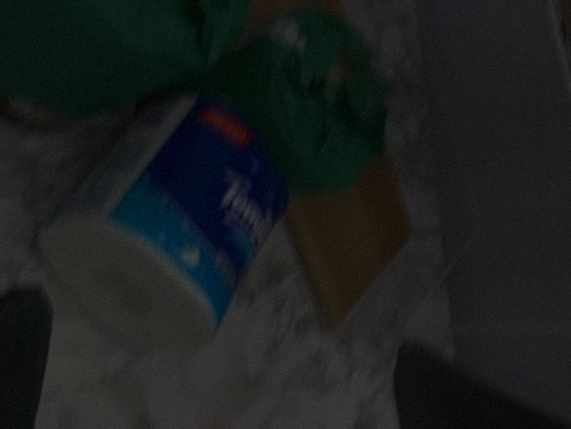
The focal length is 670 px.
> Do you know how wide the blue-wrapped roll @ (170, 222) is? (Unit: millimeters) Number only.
102
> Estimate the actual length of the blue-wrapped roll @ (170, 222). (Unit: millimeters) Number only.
147
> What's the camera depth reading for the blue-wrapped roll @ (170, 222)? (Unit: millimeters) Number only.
341
